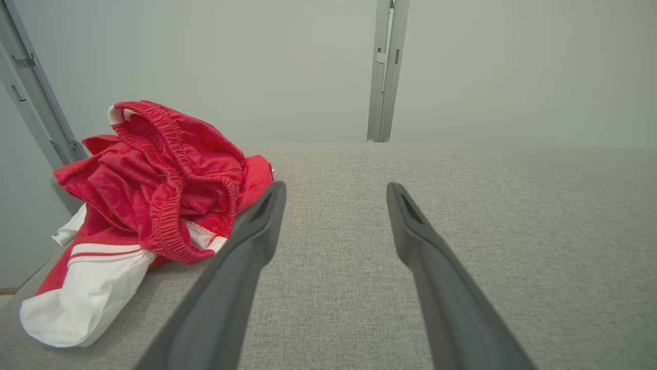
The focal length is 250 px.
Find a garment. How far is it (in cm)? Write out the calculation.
Position in the image: (167, 181)
Edges: (58, 170), (164, 262)
Size in the image = sqrt((164 - 58)**2 + (262 - 170)**2) = 140 px
Actual size ~ 11.6 cm
Distance = focal length * actual size / size in the image = 250 * 11.6 / 140 = 20.7 cm
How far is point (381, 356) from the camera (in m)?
0.171
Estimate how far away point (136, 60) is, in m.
0.672
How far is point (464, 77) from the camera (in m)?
0.686
